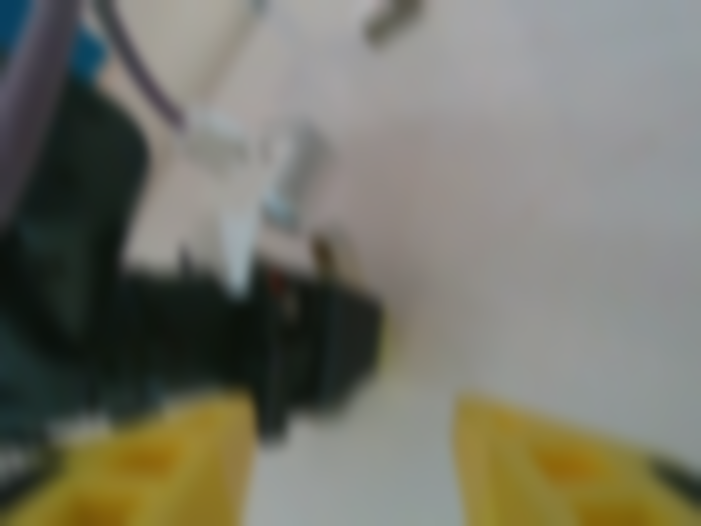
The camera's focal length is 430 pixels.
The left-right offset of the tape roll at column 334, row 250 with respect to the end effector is 1.0 cm to the left.
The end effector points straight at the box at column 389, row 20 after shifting 3.2 cm to the right and 9.5 cm up.
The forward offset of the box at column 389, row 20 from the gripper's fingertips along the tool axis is 37.7 cm.
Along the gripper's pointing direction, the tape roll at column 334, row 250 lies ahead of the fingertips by 12.8 cm.
